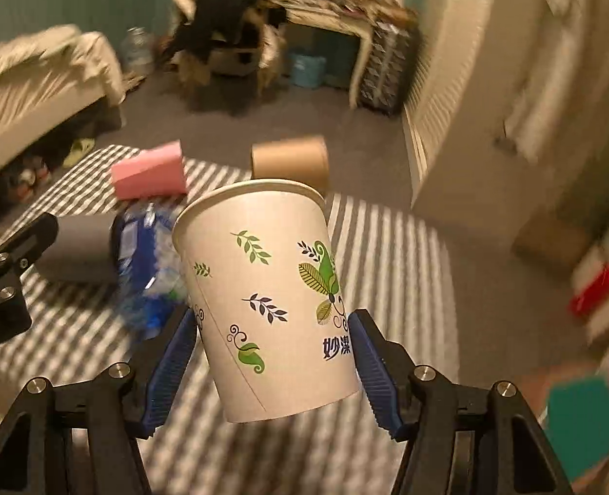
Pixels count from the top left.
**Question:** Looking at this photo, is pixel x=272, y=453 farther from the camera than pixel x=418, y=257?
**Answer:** No

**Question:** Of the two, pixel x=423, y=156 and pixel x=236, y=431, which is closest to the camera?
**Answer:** Pixel x=236, y=431

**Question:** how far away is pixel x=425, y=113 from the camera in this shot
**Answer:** 1.570 m

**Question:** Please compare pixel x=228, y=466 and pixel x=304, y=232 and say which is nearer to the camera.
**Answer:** Pixel x=304, y=232

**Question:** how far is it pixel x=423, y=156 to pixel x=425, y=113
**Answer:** 0.331 m

